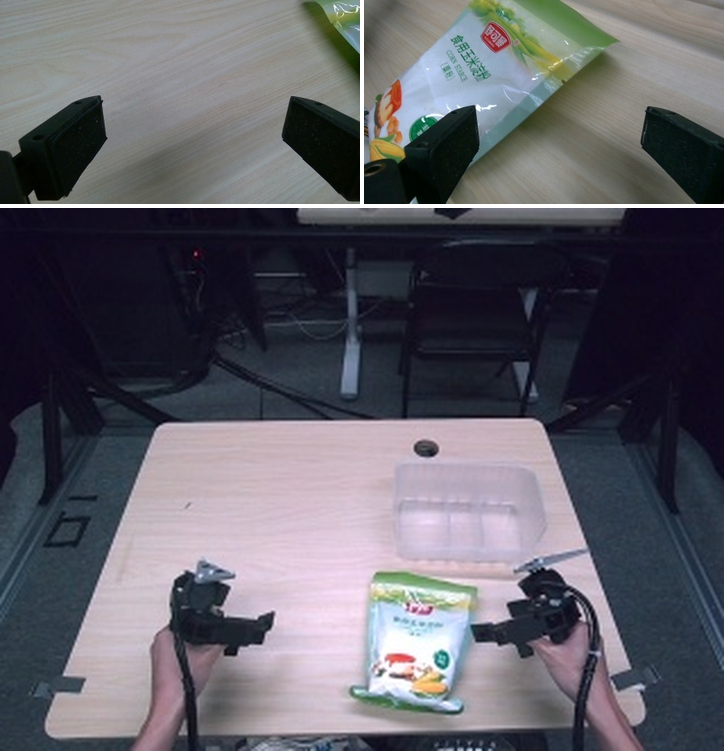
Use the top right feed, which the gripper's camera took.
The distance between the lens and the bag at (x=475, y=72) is 6.0 in.
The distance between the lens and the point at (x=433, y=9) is 10.0 in.
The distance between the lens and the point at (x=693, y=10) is 5.1 in.
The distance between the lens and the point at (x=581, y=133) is 5.4 in.
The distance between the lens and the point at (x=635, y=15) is 5.6 in.
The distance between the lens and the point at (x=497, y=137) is 5.5 in.
